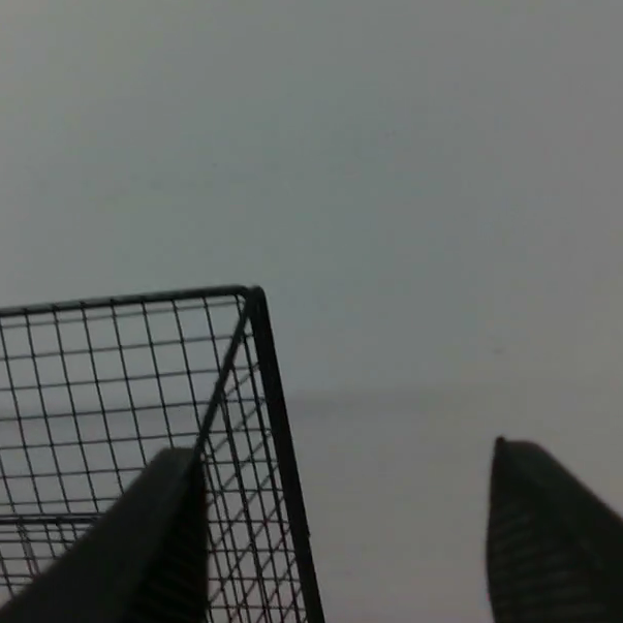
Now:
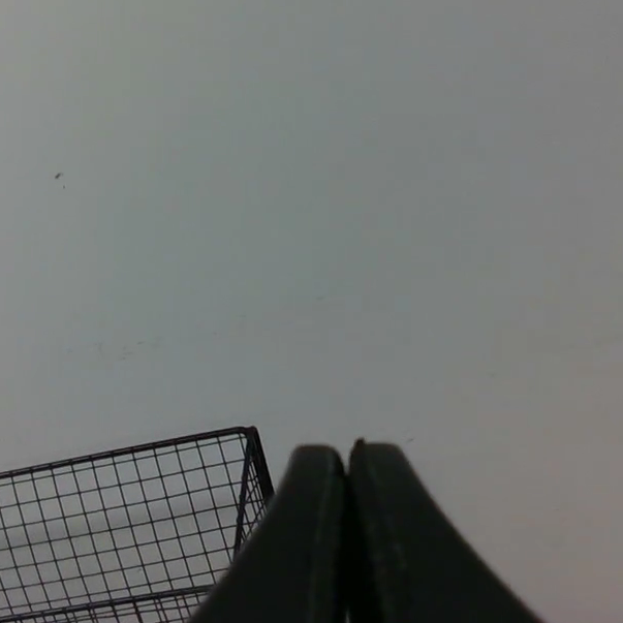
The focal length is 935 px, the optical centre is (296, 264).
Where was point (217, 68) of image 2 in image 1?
out of view
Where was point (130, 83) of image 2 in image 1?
out of view
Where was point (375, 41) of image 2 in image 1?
out of view
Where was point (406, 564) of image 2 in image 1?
on the gripper
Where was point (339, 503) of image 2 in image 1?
on the gripper
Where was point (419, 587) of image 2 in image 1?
on the gripper
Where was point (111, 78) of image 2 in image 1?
out of view
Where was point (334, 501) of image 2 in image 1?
on the gripper
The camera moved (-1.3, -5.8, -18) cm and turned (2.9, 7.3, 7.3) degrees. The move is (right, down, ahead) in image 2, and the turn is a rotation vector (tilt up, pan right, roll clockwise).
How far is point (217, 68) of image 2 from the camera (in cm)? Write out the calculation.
In image 1: out of view, so can't triangulate
Estimated depth ≈ 53.2 cm
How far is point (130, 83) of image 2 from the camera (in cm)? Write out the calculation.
In image 1: out of view, so can't triangulate
Estimated depth ≈ 53.7 cm
